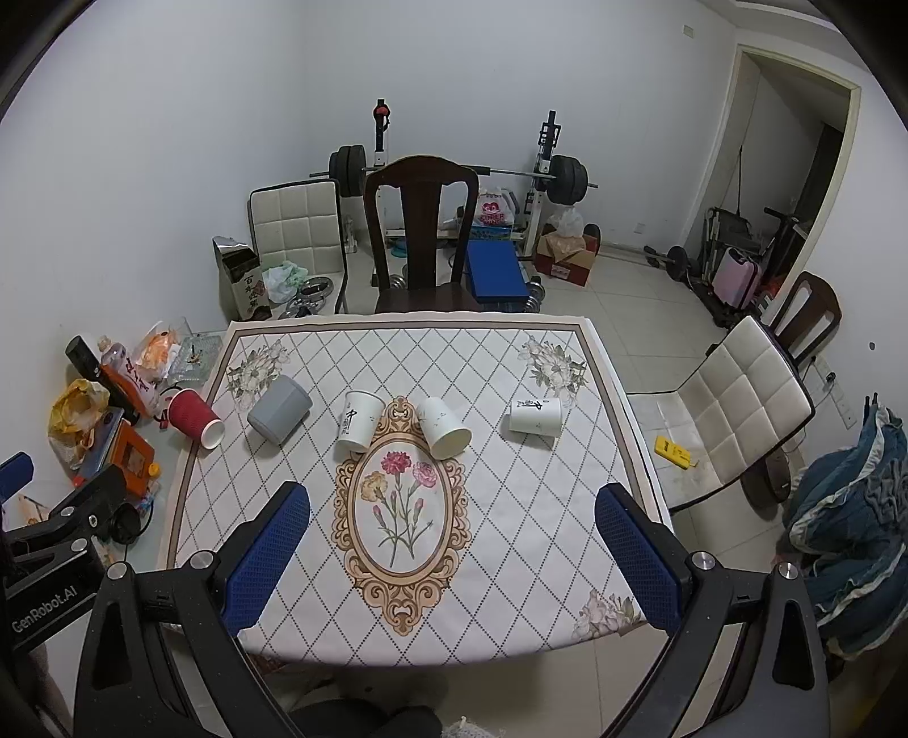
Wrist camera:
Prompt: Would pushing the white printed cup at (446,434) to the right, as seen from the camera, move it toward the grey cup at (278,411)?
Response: no

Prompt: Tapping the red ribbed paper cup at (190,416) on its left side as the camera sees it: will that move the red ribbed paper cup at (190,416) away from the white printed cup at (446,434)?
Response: no

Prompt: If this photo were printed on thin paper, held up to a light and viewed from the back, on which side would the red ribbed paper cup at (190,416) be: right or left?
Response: right

